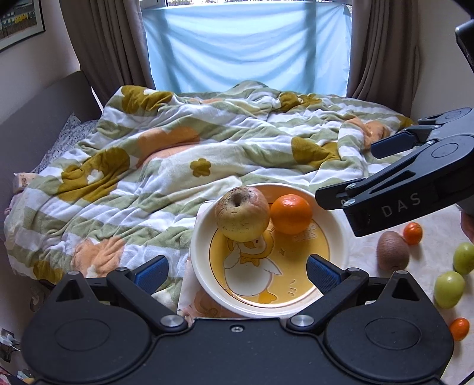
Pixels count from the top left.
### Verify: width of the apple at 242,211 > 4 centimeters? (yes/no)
Yes

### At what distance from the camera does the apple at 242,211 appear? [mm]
254

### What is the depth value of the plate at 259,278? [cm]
25.8

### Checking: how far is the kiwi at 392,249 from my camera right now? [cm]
22.8

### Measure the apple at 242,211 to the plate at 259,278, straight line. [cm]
8.4

